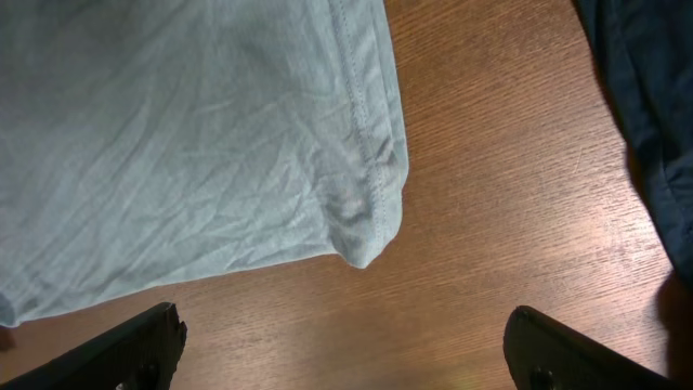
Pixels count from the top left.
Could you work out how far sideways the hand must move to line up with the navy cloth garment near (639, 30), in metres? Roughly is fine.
right by 0.14 m
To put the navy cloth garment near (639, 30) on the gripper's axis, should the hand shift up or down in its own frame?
up
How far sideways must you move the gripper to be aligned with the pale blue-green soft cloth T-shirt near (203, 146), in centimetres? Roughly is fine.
left by 10 cm
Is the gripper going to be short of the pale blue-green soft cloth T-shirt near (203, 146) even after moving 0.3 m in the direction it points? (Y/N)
N
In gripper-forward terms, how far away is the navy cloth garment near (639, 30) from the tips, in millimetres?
around 110 mm
